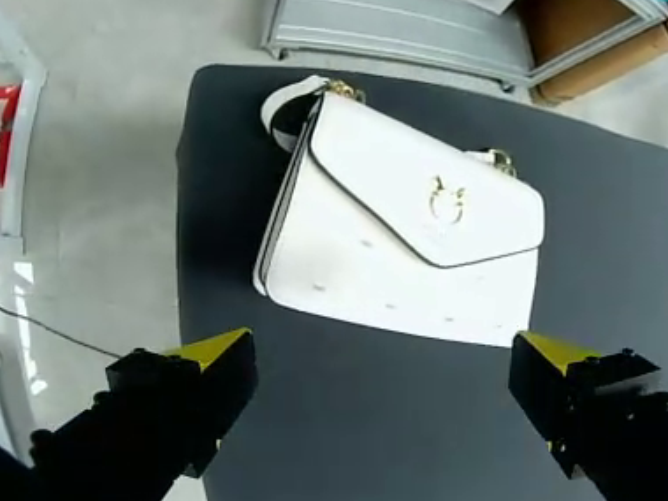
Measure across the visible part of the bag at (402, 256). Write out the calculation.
Real span ≈ 12.8 cm
Edge pixels: (379, 327), (441, 140)
Span in the image = √((441 − 379)² + (327 − 140)²) = 197 px
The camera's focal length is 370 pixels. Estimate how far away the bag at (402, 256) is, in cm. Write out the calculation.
Distance = focal length × real span ÷ span in the image = 370 × 12.8 ÷ 197 = 24.0 cm
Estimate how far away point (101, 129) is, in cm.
83.9
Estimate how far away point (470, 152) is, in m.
0.320
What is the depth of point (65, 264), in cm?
76.0
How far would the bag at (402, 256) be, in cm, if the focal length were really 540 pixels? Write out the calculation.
Distance = focal length × real span ÷ span in the image = 540 × 12.8 ÷ 197 = 35.1 cm
